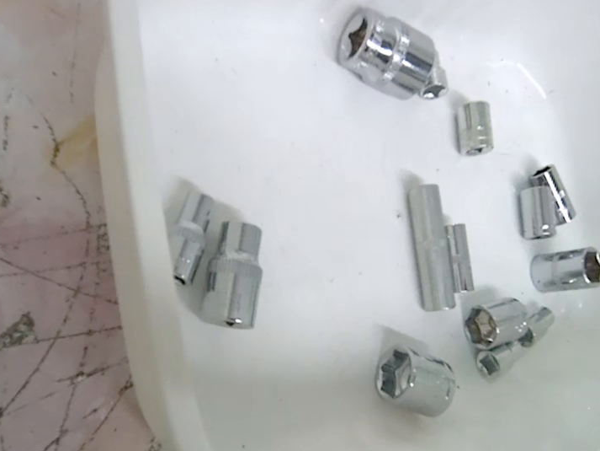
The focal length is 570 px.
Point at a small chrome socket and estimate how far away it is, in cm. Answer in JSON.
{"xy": [385, 50], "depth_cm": 20.7}
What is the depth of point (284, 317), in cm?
18.9
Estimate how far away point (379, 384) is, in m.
0.204
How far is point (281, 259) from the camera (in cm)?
19.1
